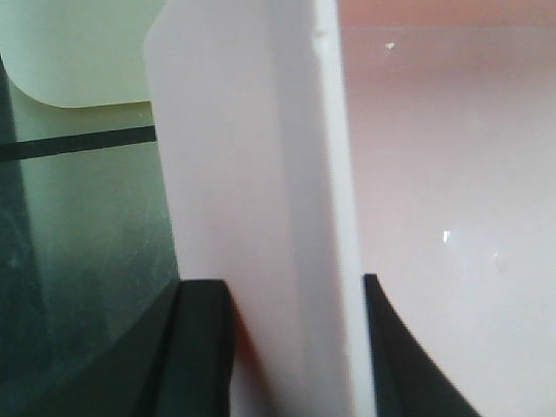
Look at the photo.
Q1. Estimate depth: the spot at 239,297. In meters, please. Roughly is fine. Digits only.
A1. 0.10

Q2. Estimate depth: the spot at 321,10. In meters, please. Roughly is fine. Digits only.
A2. 0.07

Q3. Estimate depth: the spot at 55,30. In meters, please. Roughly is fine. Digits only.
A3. 0.33

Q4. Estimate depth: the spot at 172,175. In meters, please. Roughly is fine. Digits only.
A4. 0.16

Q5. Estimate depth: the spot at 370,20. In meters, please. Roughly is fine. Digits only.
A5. 0.22

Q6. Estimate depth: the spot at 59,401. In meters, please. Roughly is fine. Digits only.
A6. 0.07

